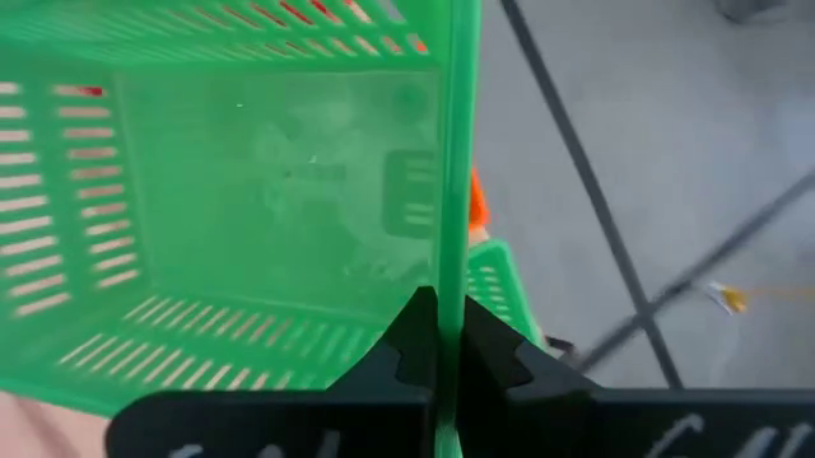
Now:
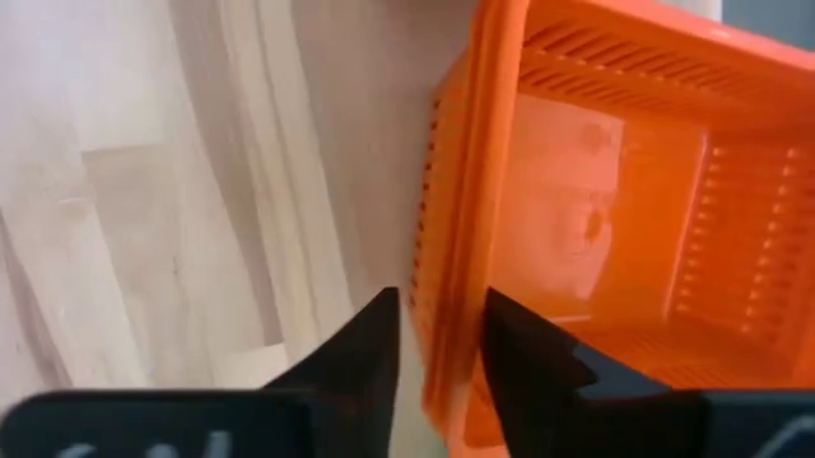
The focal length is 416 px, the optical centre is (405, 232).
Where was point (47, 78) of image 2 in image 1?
out of view
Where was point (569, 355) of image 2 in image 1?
on the gripper
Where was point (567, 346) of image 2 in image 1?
on the gripper
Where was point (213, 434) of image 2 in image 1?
on the gripper
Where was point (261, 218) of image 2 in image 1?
hidden
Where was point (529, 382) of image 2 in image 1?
on the gripper
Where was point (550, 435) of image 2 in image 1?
on the gripper
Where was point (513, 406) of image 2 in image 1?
on the gripper
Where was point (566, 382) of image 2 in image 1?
on the gripper
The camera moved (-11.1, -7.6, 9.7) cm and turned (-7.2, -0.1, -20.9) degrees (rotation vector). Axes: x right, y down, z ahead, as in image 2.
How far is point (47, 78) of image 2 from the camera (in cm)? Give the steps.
Same point in image 1: out of view, so can't triangulate
Estimated depth ≈ 23.3 cm
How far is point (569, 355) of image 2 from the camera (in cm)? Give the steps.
Same point in image 1: it moves with the camera, so can't triangulate
Estimated depth ≈ 6.8 cm
